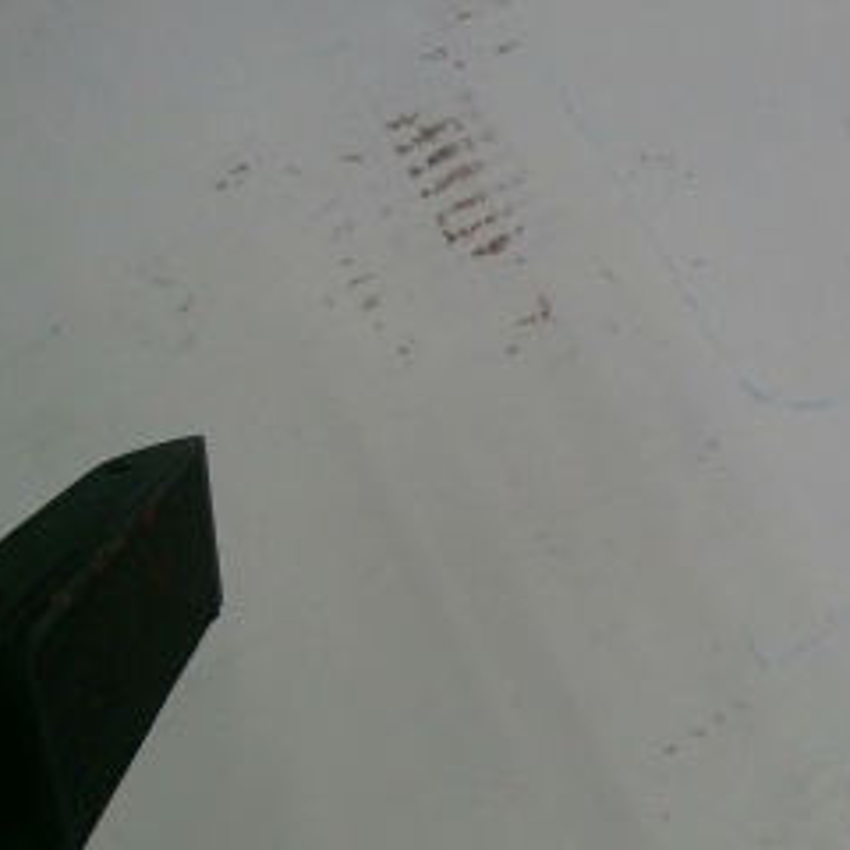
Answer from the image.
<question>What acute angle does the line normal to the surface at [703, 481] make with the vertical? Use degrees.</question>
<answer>About 0°</answer>
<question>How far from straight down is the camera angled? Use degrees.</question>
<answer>About 14°</answer>
